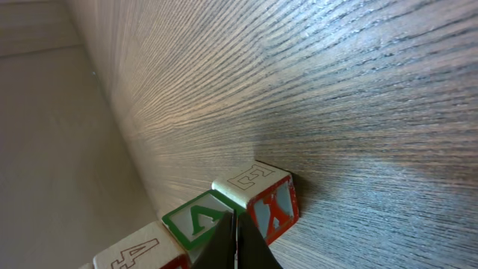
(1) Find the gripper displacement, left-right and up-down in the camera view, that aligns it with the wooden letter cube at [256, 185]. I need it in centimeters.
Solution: right 0.9 cm; up 0.1 cm
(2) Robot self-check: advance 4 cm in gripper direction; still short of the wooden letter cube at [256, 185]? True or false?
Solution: false
